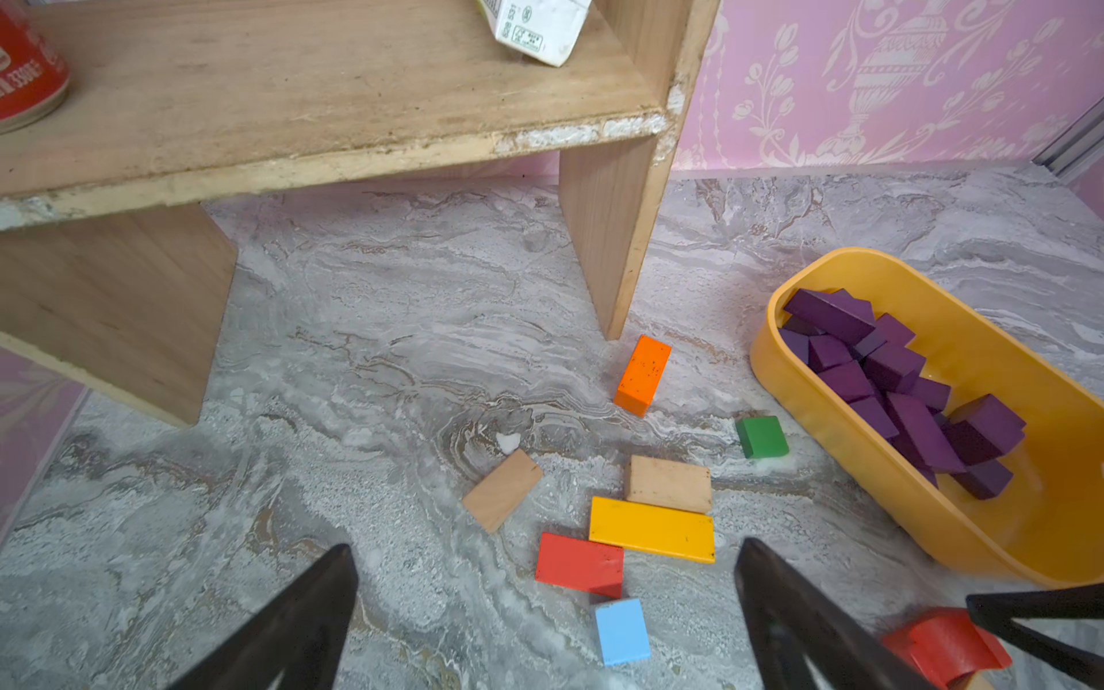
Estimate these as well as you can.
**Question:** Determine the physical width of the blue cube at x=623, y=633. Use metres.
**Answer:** 0.029 m.

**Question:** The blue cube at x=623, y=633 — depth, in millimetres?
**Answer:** 241 mm.

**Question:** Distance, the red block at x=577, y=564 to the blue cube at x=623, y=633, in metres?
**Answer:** 0.047 m.

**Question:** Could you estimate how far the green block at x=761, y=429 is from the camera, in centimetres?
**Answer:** 32.2 cm.

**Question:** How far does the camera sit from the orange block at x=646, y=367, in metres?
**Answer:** 0.334 m.

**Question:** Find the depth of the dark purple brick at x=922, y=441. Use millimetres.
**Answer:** 295 mm.

